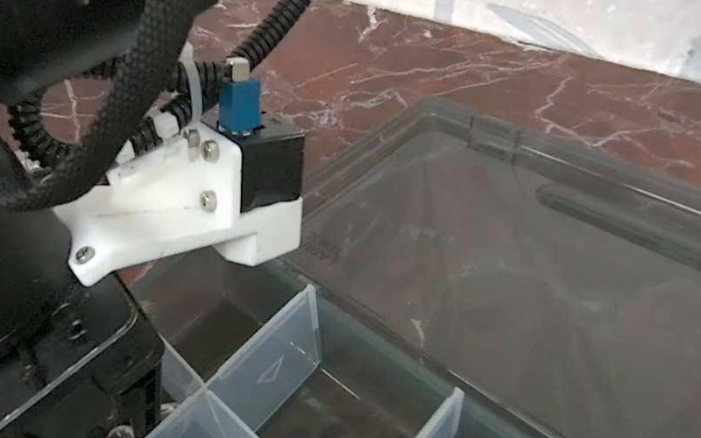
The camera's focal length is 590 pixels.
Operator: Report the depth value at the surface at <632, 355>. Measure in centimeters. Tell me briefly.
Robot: 30 centimeters, roughly.
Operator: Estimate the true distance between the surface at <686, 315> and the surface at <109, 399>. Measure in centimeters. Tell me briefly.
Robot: Straight line: 28 centimeters.
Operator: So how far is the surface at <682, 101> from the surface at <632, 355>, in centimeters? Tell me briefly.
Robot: About 21 centimeters apart.
